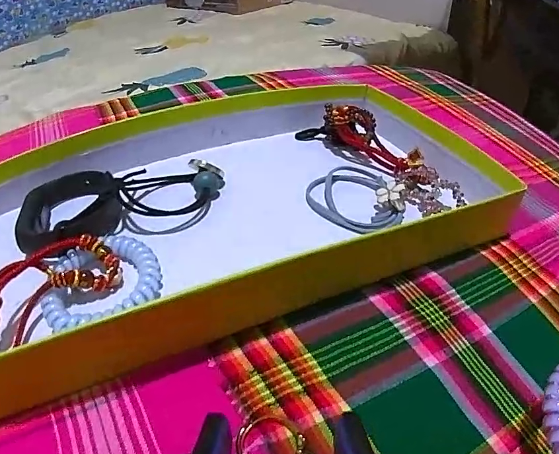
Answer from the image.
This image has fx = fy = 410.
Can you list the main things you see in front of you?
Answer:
I see a shallow box holding several bracelets and a black band, a colourful cloth under it, and a printed sheet behind.
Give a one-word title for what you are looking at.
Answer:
Bracelets
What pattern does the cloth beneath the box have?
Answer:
A multicoloured plaid
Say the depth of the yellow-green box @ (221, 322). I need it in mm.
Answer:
Around 135 mm.
